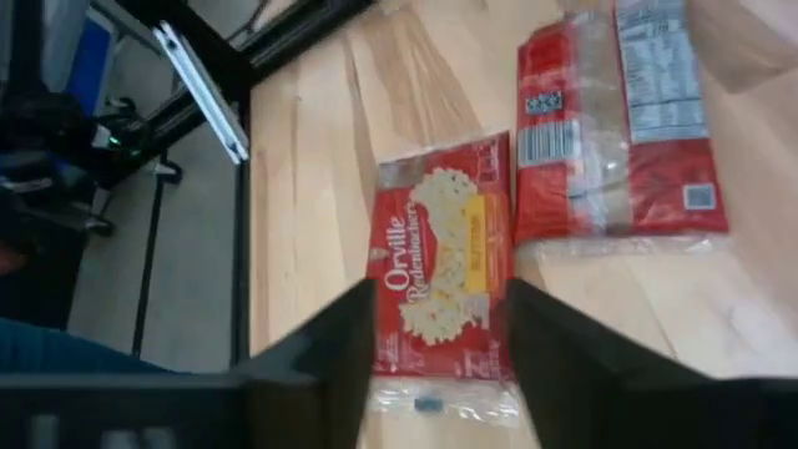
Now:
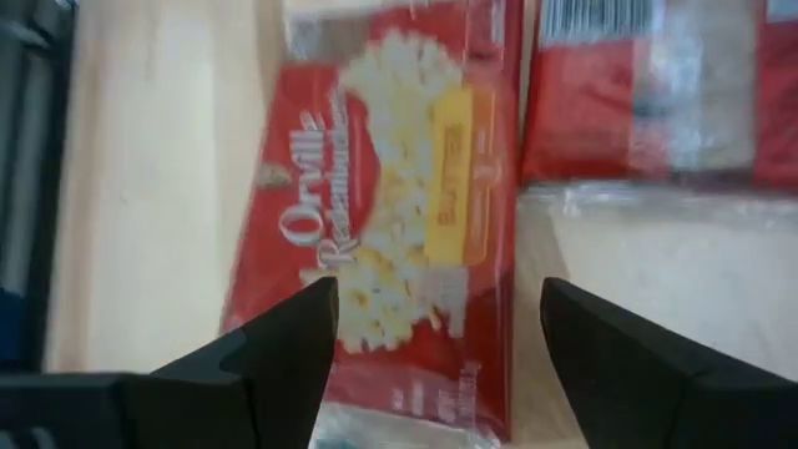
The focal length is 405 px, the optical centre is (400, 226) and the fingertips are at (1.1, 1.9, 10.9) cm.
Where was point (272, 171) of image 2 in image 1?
[378, 252]
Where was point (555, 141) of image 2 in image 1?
[530, 219]
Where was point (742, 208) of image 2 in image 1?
[631, 245]
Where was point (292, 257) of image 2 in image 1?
[393, 298]
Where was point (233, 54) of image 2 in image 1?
[346, 185]
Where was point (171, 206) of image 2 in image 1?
[317, 275]
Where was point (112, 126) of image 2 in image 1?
[276, 231]
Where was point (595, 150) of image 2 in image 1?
[551, 221]
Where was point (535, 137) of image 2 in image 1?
[520, 217]
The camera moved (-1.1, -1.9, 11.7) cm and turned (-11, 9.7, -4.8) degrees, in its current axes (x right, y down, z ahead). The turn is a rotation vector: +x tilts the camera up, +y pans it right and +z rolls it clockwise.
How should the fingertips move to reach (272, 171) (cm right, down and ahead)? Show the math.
In image 1: (378, 252)
Lens distortion: small
Without the rotation = (378, 252) rotated by (11, -9.7, 4.8) degrees = (309, 169)
Disparity in x = 309 - 272 = 37 px
Pixels from centre = 309 - 400 = -91 px
Depth = (focal length × move right - pixels from centre × move ahead) / disparity = (405 × (-1.1) - (-91) × 11.7) / 37 = (-445.5 - (-1064.7)) / 37 = 619.2 / 37 = 16.7 cm
Right of the camera = (x - centre x) × depth / focal length = (272 - 400) × 16.7 / 405 = -5.3 cm
Down from the camera = (y - centre y) × depth / focal length = (171 - 226) × 16.7 / 405 = -2.3 cm
From the fingertips = (right, down, depth) - fingertips = (-5.3, -2.3, 16.7) - (1.1, 1.9, 10.9) = (-6.4, -4.2, 5.8) cm
Would closing now pinch that exact spot? no
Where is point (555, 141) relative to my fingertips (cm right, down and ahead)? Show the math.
In image 1: (530, 219)
Lens distortion: small
Without the rotation = (530, 219) rotated by (11, -9.7, 4.8) degrees = (463, 150)
Disparity in x = 463 - 555 = -92 px
Pixels from centre = 463 - 400 = 63 px
Depth = (focal length × move right - pixels from centre × move ahead) / disparity = (405 × (-1.1) - 63 × 11.7) / (-92) = (-445.5 - 737.1) / (-92) = -1182.6 / (-92) = 12.9 cm
Right of the camera = (x - centre x) × depth / focal length = (555 - 400) × 12.9 / 405 = 4.9 cm
Down from the camera = (y - centre y) × depth / focal length = (141 - 226) × 12.9 / 405 = -2.7 cm
From the fingertips = (right, down, depth) - fingertips = (4.9, -2.7, 12.9) - (1.1, 1.9, 10.9) = (3.8, -4.6, 2.0) cm
Would closing now pinch that exact spot? no
